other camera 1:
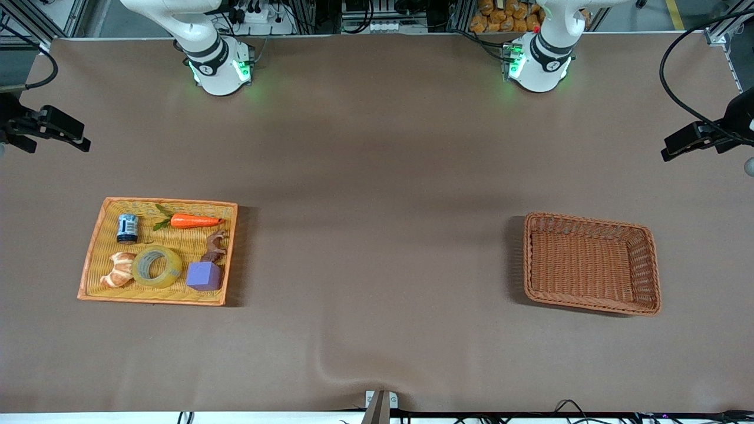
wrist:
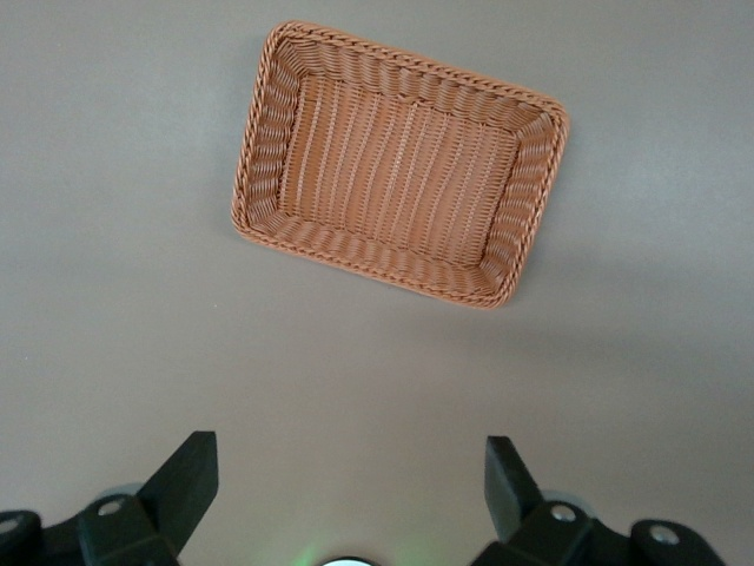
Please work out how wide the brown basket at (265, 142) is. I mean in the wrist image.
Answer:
~24.5 centimeters
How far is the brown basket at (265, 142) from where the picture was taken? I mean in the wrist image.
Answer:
~53.1 centimeters
